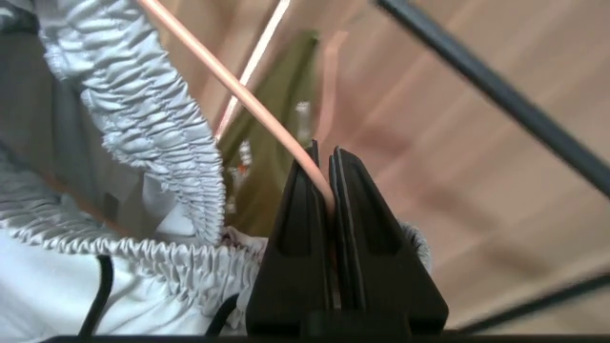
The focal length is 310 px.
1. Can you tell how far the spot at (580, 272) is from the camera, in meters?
Depth: 0.607 m.
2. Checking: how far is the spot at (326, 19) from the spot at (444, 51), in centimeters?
Approximately 27.0 cm.
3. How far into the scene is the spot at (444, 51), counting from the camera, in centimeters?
It's about 29.1 cm away.
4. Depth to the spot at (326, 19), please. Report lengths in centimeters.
Estimated at 50.4 cm.
